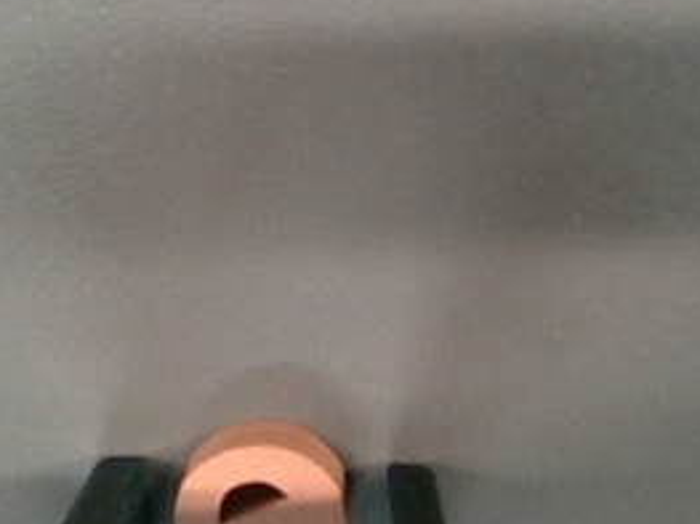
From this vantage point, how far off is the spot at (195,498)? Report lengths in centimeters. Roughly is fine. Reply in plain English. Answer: From where the picture was taken, the spot at (195,498) is about 15 cm away.
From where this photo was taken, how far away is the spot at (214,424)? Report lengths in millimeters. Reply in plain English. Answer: The spot at (214,424) sits 157 mm from the camera.
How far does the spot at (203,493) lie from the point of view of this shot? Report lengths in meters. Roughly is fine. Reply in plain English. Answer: From where the picture was taken, the spot at (203,493) is about 0.15 m away.
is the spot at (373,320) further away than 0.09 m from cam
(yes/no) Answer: Yes.
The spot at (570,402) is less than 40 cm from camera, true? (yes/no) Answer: Yes.
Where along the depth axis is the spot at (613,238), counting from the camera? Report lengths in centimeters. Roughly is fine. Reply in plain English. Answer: Measured from the camera, the spot at (613,238) is 15 cm away.
